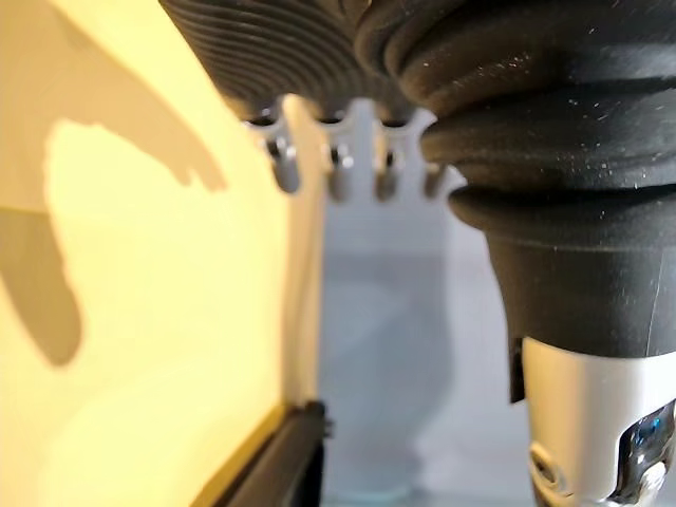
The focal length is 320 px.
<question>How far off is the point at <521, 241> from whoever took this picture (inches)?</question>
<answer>2.0</answer>
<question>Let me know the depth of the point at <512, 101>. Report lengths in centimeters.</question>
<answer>4.7</answer>
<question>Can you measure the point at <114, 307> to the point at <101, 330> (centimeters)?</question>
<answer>0.7</answer>
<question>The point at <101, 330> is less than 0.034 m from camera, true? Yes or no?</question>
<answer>no</answer>
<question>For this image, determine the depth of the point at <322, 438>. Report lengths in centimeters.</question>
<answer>25.8</answer>
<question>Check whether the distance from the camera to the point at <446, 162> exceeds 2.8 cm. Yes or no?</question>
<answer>yes</answer>
